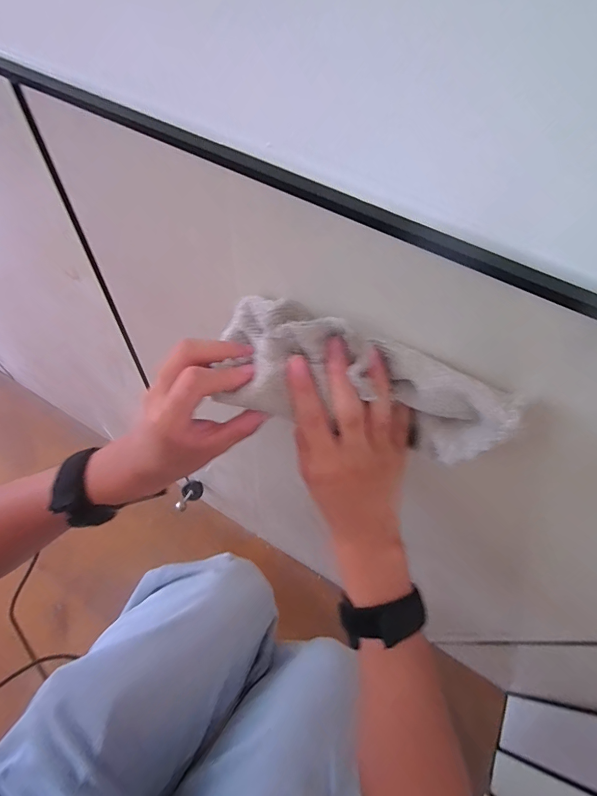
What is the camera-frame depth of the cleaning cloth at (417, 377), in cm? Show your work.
Edge pixels: (221, 339), (520, 418)
Actual span across the view ≈ 19.1 cm
Span in pixels = √((520 − 221)² + (418 − 339)²) = 309 px
Focal length ≈ 380 px
Depth = focal length × actual span / span in pixels = 380 × 19.1 / 309 = 23.5 cm
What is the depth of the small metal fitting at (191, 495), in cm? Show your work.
Edge pixels: (194, 479), (182, 511)
Actual span across the view ≈ 6.8 cm
Span in pixels = √((194 − 182)² + (511 − 479)²) = 34 px
Depth = focal length × actual span / span in pixels = 380 × 6.8 / 34 = 76.0 cm
